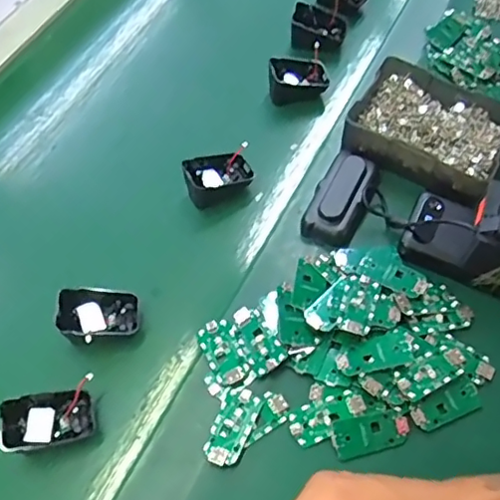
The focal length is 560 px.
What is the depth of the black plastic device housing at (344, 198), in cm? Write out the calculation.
Opposite edges: (363, 157), (320, 244)
Physical span ≈ 9.7 cm
Span in pixels = √((363 - 320)² + (244 - 157)²) = 97 px
Distance from the camera = focal length · physical span / span in pixels = 560 · 9.7 / 97 = 56.0 cm
